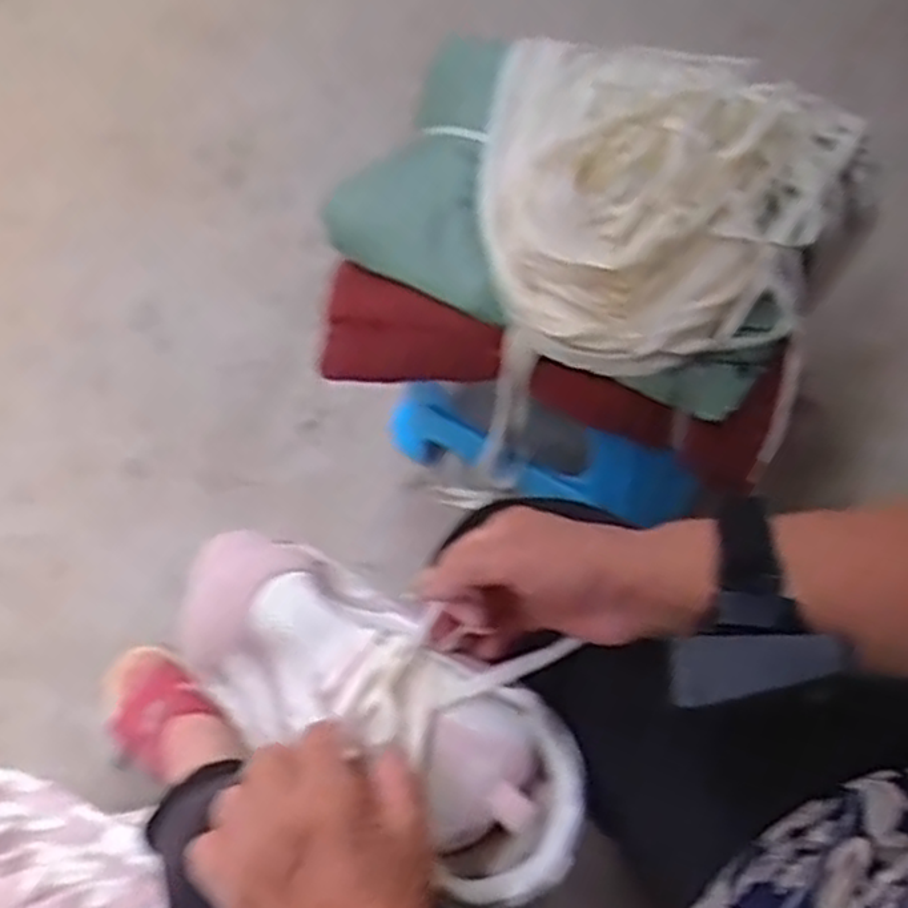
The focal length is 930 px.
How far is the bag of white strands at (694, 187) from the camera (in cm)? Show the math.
Edges: (477, 197), (843, 197)
Physical size ≈ 25.9 cm
Size in the image = 843 − 477 = 366 px
Distance from the camera = focal length × physical size ÷ size in the image = 930 × 25.9 ÷ 366 = 65.8 cm
